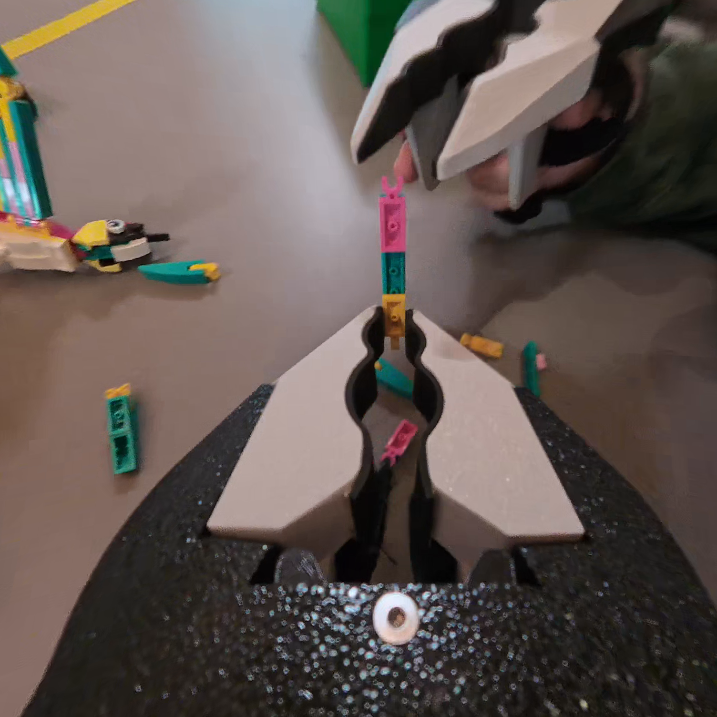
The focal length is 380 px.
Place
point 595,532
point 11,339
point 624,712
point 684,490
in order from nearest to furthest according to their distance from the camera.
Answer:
point 624,712 < point 595,532 < point 684,490 < point 11,339

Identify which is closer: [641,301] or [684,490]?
[684,490]

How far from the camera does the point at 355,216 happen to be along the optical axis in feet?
0.818

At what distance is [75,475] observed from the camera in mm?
169

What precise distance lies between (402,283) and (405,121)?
5.3 cm

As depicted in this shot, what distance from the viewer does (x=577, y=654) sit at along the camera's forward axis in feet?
0.148

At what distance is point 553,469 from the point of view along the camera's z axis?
0.236 feet

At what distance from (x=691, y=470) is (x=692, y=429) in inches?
0.88

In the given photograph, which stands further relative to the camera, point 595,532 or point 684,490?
point 684,490

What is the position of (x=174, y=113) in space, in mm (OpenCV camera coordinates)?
(-136, -186, 300)

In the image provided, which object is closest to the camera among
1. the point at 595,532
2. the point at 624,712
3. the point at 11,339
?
the point at 624,712

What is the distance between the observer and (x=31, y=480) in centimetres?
16.8

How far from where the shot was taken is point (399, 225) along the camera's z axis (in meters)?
0.116

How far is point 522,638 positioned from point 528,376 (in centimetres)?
15.5

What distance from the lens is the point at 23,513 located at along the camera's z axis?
0.529 feet

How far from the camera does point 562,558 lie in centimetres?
5.8

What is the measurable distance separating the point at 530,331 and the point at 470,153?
0.128 meters

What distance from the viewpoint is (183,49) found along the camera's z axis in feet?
1.152

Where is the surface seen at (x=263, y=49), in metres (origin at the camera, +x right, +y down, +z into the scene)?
(-0.084, -0.286, 0.358)

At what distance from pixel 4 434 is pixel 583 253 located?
0.317 m

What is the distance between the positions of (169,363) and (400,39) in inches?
6.58

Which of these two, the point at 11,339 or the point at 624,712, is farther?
the point at 11,339

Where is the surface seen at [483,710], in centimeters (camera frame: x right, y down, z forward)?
(1.4, 3.9, 4.2)
